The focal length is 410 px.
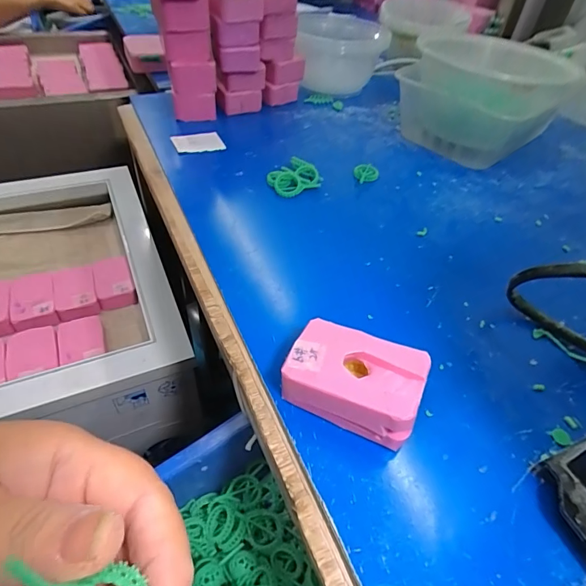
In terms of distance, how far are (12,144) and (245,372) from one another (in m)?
0.713

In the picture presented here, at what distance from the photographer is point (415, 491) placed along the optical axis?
198mm

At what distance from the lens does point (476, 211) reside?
0.378 meters

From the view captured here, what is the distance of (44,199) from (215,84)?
33.3 centimetres

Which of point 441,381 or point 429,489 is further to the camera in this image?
point 441,381

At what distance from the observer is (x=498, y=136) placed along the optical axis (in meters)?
0.407

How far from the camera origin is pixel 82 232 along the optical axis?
61.2cm

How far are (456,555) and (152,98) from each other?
0.539 metres

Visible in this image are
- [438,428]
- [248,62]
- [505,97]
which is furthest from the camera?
[248,62]

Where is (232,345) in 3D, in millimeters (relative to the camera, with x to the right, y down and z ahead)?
(-38, 33, 254)

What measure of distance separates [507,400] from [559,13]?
713mm

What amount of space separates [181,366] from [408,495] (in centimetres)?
29.2

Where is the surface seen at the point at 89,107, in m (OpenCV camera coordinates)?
(-0.347, -0.317, 0.696)

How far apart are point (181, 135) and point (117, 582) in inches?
16.45

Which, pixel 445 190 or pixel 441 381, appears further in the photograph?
pixel 445 190

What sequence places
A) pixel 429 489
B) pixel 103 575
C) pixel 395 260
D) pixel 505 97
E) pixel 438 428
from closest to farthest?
pixel 103 575, pixel 429 489, pixel 438 428, pixel 395 260, pixel 505 97

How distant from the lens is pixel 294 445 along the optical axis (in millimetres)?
210

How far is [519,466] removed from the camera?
0.212 metres

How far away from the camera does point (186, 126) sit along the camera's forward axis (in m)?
0.444

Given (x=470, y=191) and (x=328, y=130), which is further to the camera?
(x=328, y=130)

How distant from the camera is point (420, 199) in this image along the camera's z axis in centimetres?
38.5

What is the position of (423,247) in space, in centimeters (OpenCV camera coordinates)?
(10.7, -3.7, 33.4)

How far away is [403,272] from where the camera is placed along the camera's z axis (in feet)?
1.020
